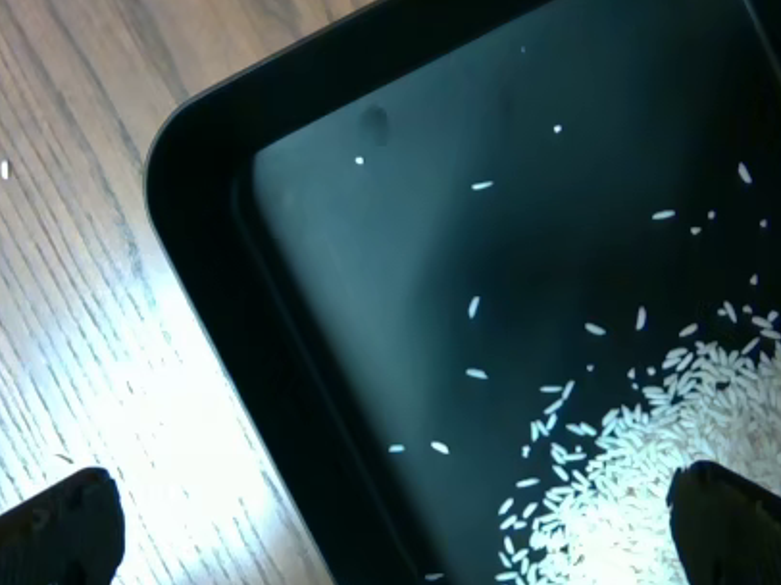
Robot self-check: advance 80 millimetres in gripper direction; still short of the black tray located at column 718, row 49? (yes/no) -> Yes
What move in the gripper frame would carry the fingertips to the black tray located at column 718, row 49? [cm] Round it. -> 10 centimetres right, 5 centimetres up, 12 centimetres forward
